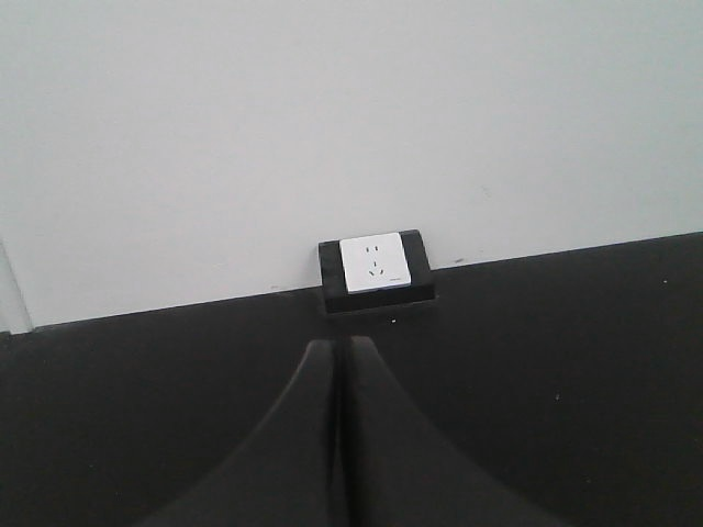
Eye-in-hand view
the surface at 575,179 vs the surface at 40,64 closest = surface at 40,64
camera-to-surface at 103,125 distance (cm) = 69.7
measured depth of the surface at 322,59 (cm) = 68.6
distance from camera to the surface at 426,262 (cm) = 73.3
